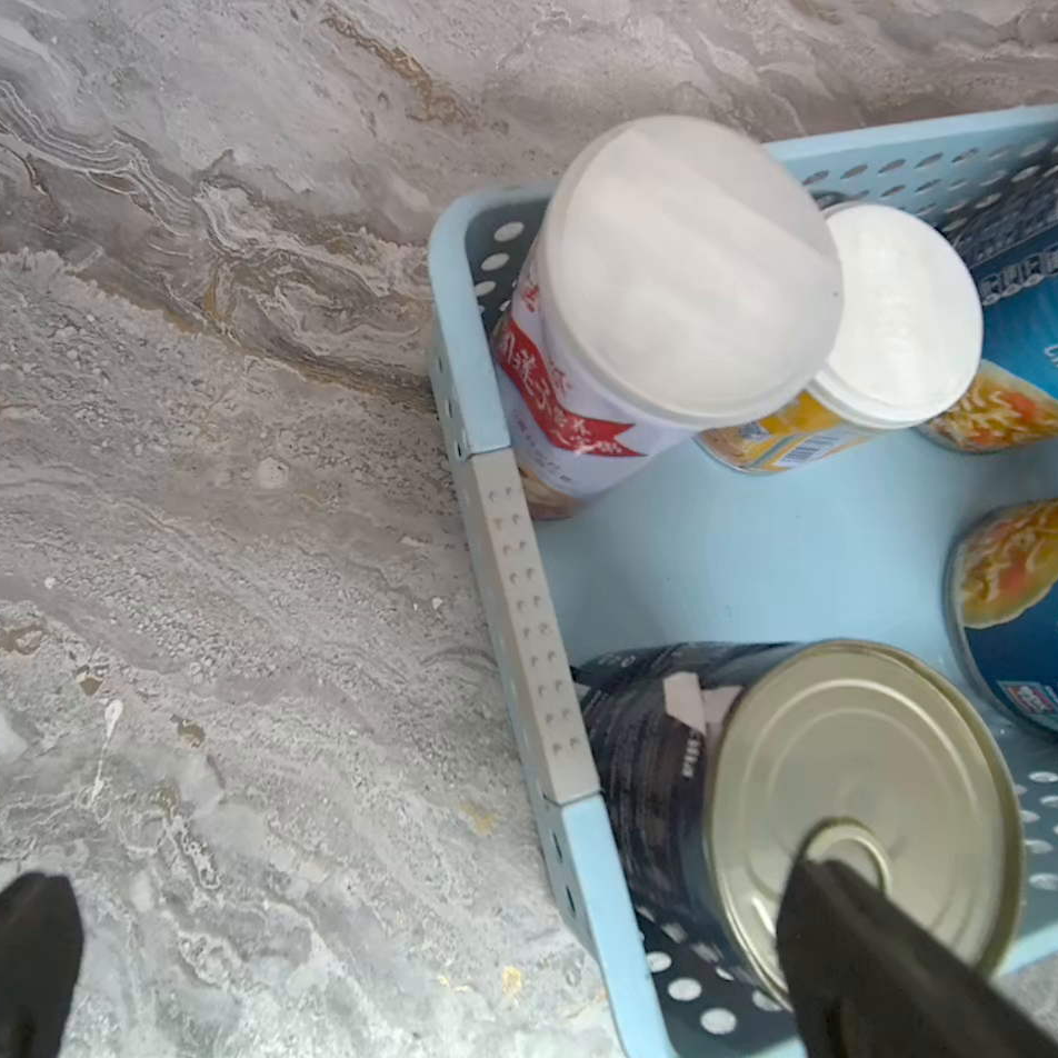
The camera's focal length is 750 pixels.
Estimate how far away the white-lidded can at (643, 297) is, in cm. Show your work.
Actual size ~ 5.9 cm
Edges: (573, 162), (710, 427)
Size in the image = sqrt((710 - 573)**2 + (427 - 162)**2) = 298 px
Depth = focal length * actual size / size in the image = 750 * 5.9 / 298 = 14.8 cm
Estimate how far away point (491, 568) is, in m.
0.18
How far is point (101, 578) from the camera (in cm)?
23.7
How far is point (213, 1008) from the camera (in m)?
0.22
